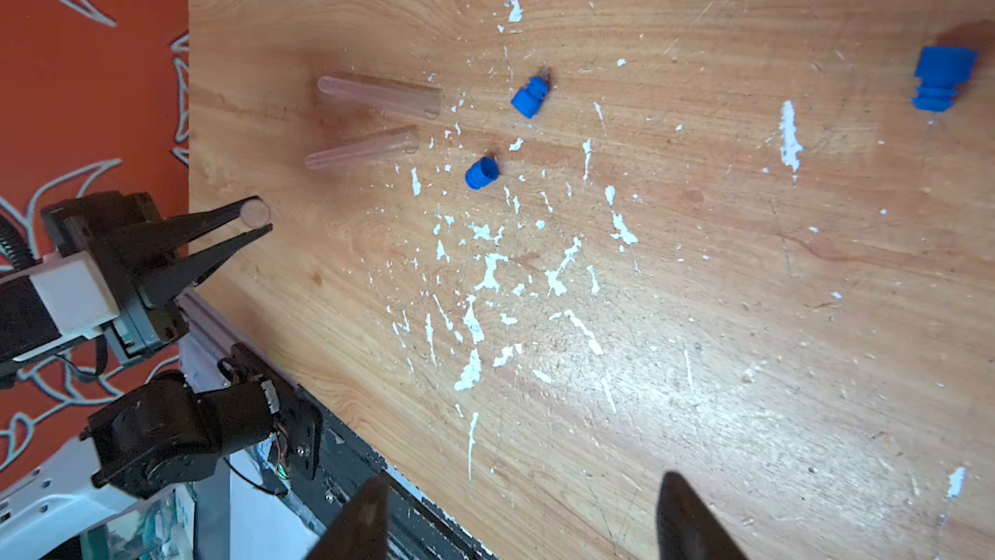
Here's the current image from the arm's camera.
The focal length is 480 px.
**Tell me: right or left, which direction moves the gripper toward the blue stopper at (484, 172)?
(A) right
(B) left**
B

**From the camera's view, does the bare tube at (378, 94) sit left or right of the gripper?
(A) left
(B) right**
A

